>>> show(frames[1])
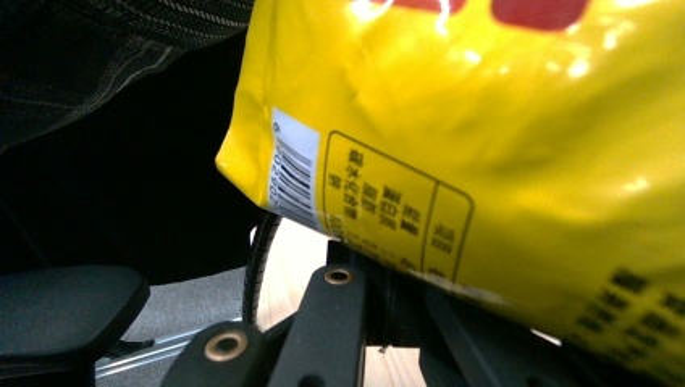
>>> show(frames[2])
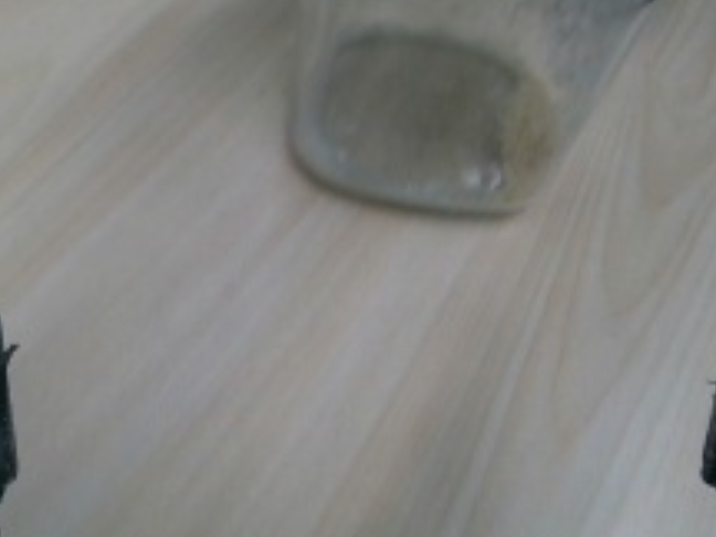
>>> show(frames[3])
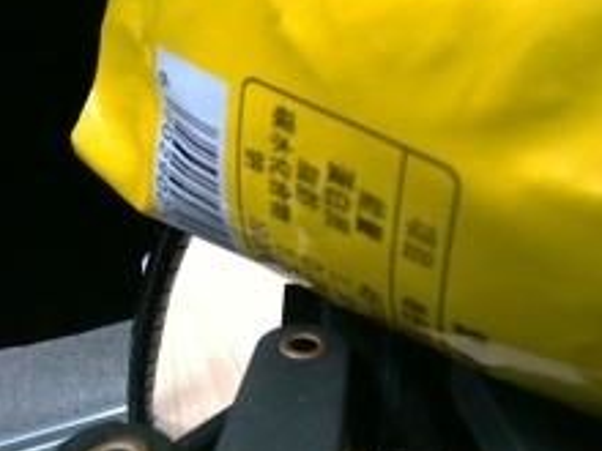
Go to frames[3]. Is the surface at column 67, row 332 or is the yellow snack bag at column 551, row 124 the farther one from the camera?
I'd go with the surface at column 67, row 332.

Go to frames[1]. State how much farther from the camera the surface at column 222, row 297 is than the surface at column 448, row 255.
Approximately 123.3 cm.

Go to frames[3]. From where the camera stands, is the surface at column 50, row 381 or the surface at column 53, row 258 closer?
That would be the surface at column 53, row 258.

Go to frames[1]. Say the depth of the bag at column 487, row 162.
The depth is 5.1 cm.

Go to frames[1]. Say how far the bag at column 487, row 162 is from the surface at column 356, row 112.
Just about 2.3 cm.

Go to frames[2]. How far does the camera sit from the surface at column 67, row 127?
Roughly 18.8 cm from the viewpoint.

